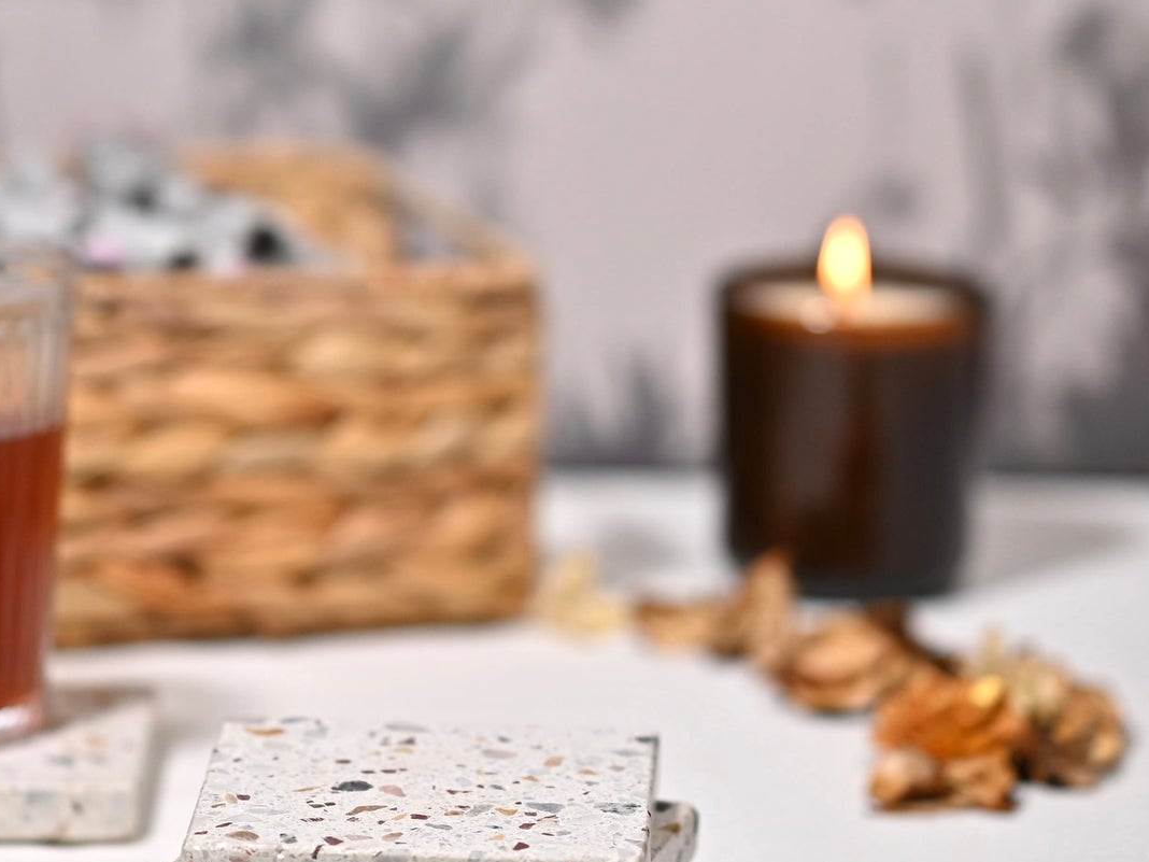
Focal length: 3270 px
Tell me how wide the candle in glass jar is. No need to be exact.
Answer:
About 74 mm, judging by the image.
